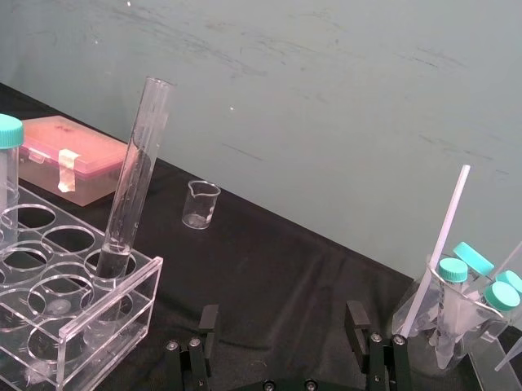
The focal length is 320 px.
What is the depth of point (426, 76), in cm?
60.9
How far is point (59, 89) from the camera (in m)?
0.908
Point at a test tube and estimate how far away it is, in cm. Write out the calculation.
Position in the image: (152, 112)
Edge pixels: (107, 278), (162, 80)
Size in pixels = √((162 − 107)² + (278 − 80)²) = 205 px
True size ≈ 13.0 cm
Distance = focal length × true size / size in pixels = 320 × 13.0 / 205 = 20.3 cm
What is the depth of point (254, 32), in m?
0.684
